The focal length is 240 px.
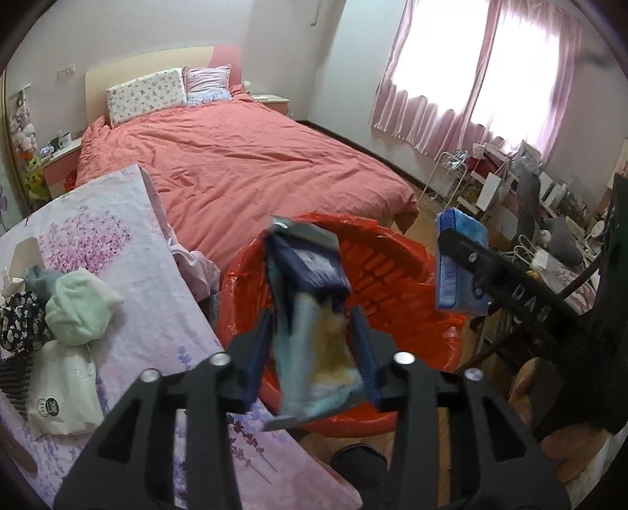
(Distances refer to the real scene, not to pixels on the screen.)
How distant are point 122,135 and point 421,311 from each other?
68.22 inches

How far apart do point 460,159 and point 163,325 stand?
2.00 metres

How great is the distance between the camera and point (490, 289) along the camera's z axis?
0.08m

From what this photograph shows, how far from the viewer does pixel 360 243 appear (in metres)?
0.35

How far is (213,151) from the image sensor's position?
978 millimetres

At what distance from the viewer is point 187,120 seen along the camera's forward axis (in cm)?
126.7

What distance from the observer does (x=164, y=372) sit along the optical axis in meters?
0.15

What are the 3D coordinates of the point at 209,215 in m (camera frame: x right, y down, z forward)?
(-0.297, -0.118, 0.643)

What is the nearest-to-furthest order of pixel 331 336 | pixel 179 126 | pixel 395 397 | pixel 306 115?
1. pixel 395 397
2. pixel 331 336
3. pixel 179 126
4. pixel 306 115

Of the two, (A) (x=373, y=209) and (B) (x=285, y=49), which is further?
(B) (x=285, y=49)

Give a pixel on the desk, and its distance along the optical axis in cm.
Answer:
[130, 255], 21.2 cm

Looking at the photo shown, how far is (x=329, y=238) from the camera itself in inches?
5.63

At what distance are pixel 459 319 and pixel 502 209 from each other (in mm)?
1648

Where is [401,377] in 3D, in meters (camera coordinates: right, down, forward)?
(0.030, 0.041, 0.070)

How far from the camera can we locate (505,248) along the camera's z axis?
135.0 cm

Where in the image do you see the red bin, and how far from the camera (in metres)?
(397,275), 0.344 metres

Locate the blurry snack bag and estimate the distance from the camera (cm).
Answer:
(310, 314), 10.2 cm

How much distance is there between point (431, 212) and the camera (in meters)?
1.94

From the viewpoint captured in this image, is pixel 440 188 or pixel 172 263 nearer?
pixel 172 263

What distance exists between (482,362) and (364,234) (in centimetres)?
115.9
